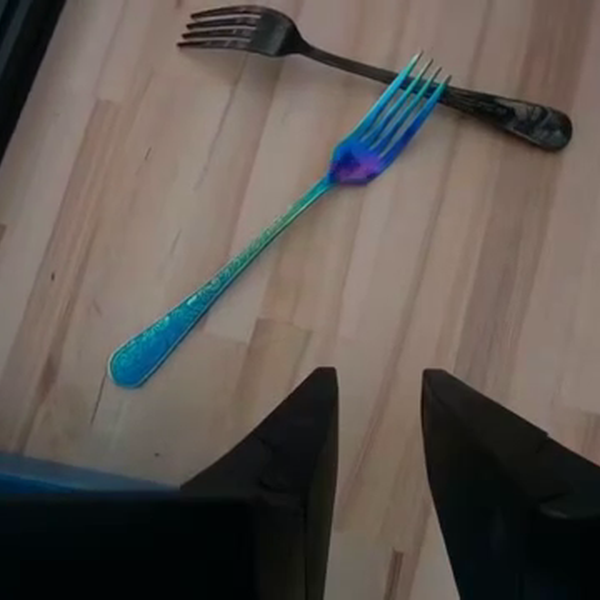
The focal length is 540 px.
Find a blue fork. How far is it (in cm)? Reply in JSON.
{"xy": [367, 150], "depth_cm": 25.8}
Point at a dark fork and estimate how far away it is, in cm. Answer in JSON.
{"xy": [257, 30], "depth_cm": 26.6}
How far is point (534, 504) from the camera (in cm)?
6.1
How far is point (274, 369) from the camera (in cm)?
24.5
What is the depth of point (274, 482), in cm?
6.2
